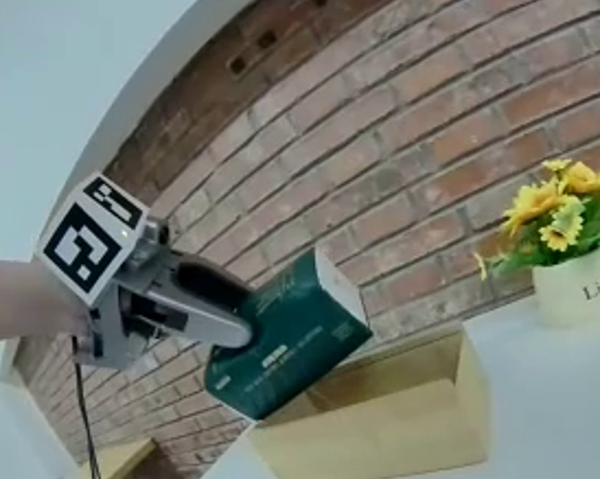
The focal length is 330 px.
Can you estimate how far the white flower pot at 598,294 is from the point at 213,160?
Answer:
Around 70.8 cm.
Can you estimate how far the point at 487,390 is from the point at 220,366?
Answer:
Around 26.3 cm.
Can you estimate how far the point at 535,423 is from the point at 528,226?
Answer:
Around 23.1 cm.
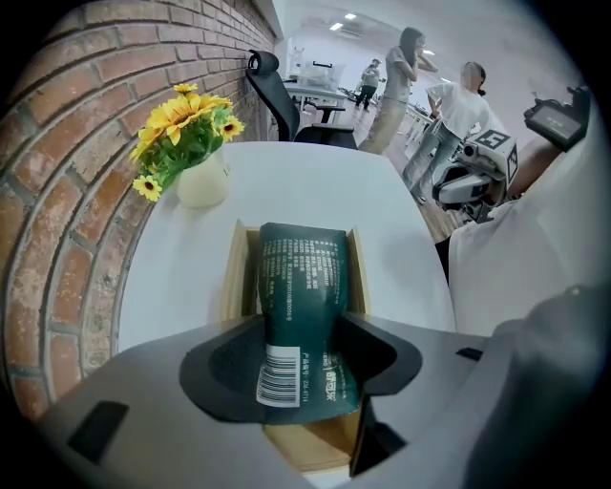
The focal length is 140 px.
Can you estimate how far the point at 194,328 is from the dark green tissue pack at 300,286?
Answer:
Around 16.8 cm.
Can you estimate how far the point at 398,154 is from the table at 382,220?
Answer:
Around 273.3 cm.
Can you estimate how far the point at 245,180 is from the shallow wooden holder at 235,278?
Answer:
Around 22.5 cm.
